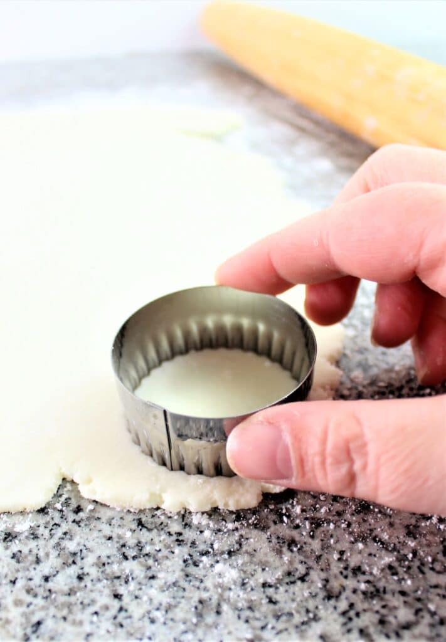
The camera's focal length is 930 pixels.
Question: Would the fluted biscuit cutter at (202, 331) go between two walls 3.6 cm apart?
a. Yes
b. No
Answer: b

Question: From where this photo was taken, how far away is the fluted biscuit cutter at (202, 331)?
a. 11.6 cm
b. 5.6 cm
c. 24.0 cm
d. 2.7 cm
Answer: c

